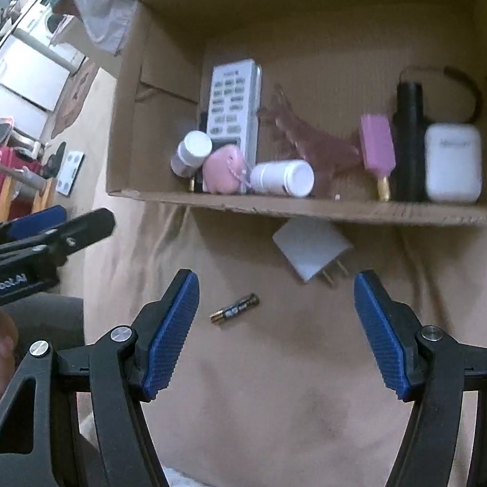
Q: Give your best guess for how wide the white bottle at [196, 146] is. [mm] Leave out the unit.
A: 26
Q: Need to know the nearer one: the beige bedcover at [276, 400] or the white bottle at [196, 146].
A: beige bedcover
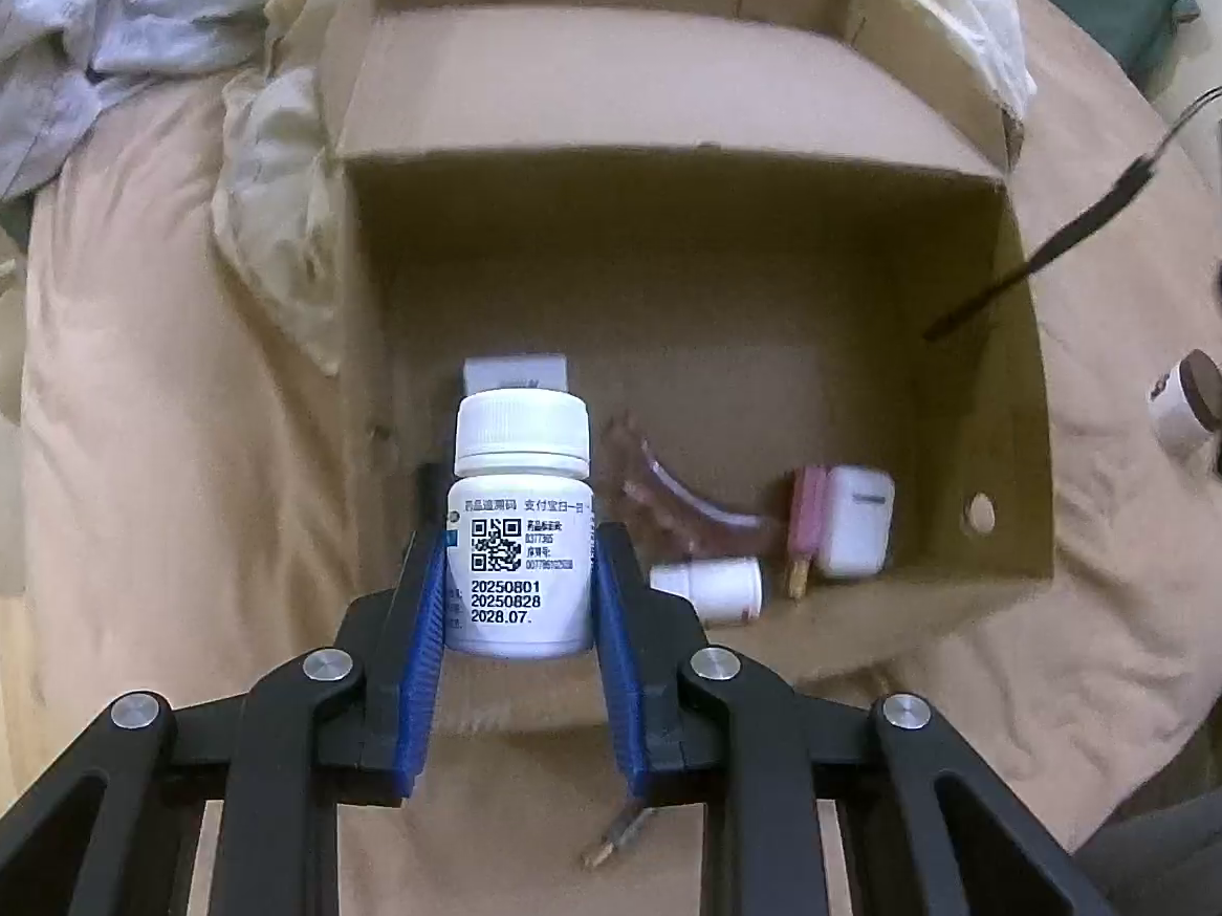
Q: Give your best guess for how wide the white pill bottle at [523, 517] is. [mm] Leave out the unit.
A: 25
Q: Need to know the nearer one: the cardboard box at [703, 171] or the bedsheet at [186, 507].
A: cardboard box
